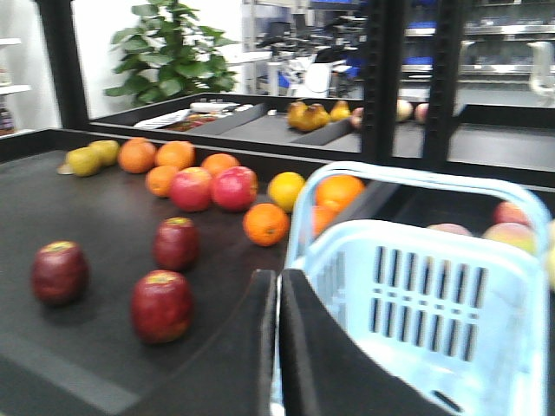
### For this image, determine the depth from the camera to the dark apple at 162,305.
Around 48.6cm

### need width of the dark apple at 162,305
Around 6.9cm

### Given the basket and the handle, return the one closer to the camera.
The handle

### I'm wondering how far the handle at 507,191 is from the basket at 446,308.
Around 19.9cm

